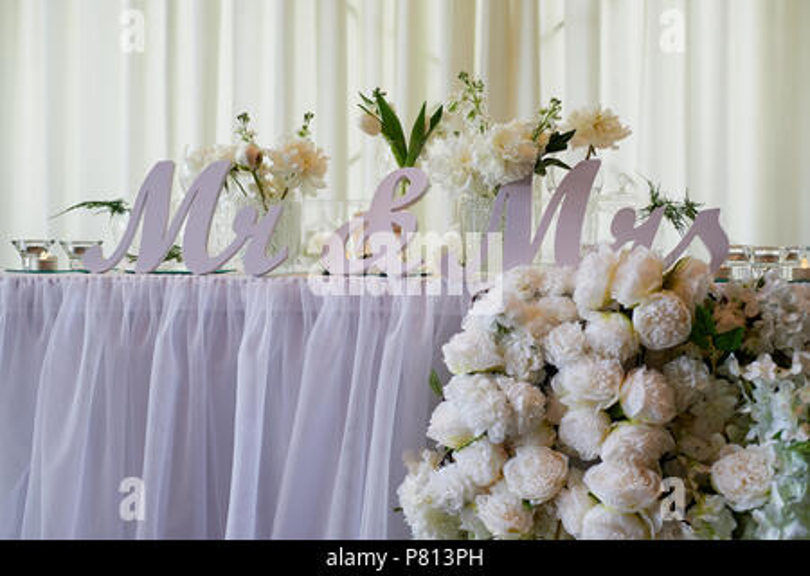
With the point at <483, 450> set to zero depth, the green leaf at pixel <393, 130> sits at 1.5 ft.
Of the point at <683, 432> and the white blossom bouquet at pixel <263, 164>, the one with the larger depth is the white blossom bouquet at pixel <263, 164>.
The point at <121, 351> lies at roughly 5.6 ft from the camera.
The distance between the lens and the point at <335, 452> is 5.5 ft.
